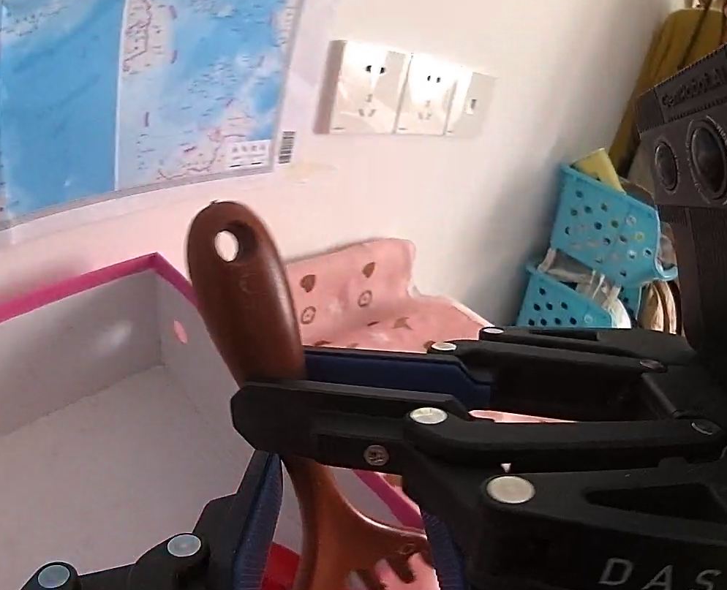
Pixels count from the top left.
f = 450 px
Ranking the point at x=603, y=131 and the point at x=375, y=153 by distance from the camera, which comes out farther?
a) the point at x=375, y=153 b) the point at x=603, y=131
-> b) the point at x=603, y=131
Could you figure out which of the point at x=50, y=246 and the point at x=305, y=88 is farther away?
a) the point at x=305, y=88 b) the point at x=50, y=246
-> a) the point at x=305, y=88
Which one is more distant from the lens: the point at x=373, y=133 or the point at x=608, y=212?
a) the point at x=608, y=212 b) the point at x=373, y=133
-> a) the point at x=608, y=212
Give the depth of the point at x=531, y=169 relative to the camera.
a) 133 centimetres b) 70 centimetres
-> b) 70 centimetres
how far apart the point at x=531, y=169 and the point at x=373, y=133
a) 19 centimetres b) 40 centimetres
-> b) 40 centimetres
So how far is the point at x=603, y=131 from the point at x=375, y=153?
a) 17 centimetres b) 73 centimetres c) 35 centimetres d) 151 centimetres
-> b) 73 centimetres
